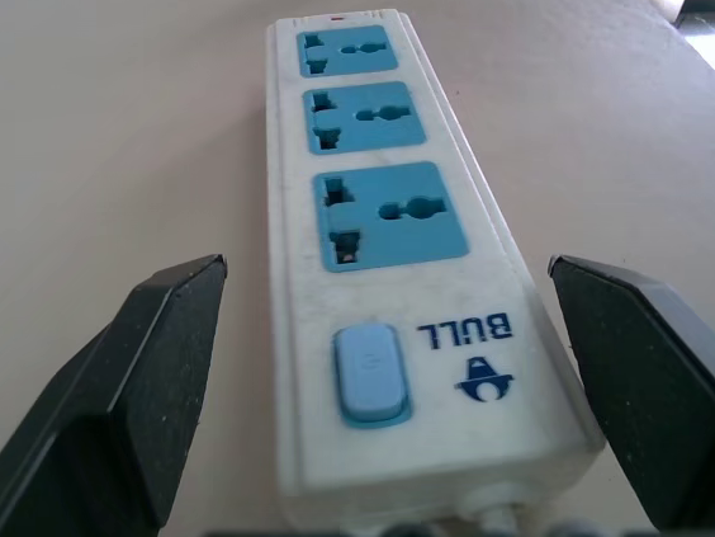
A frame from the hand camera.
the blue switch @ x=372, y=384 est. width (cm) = 1.1
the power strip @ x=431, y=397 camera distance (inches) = 3.4
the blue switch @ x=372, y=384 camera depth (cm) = 8.4
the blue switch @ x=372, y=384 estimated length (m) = 0.018
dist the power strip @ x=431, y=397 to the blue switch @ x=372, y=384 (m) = 0.011
